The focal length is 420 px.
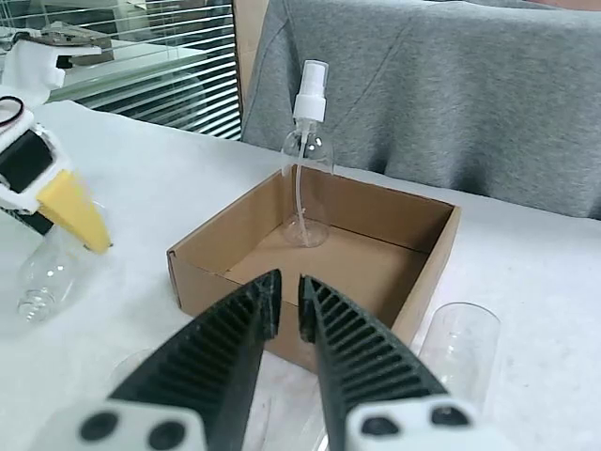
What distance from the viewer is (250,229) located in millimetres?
348

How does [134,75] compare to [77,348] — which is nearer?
[77,348]

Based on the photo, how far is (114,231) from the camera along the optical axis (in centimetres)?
38.6

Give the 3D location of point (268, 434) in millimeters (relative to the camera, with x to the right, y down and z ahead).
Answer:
(-22, 112, 228)

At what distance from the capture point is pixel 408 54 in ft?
1.367

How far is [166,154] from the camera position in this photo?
53.5cm

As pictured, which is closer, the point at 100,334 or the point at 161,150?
the point at 100,334

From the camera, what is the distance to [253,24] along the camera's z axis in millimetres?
1023

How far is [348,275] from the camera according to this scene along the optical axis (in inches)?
13.49

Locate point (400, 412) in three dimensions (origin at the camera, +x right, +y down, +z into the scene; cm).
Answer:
(1.6, 3.4, 7.7)

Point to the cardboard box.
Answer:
(202, 268)

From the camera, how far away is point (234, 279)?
1.085 feet

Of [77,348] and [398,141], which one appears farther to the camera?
[398,141]

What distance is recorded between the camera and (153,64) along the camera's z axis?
3.129ft

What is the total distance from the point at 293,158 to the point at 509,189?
24.9cm

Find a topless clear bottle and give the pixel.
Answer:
[460,343]

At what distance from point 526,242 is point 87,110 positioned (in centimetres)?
63.1

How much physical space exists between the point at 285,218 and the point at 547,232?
25.6 cm

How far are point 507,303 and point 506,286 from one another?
0.070ft
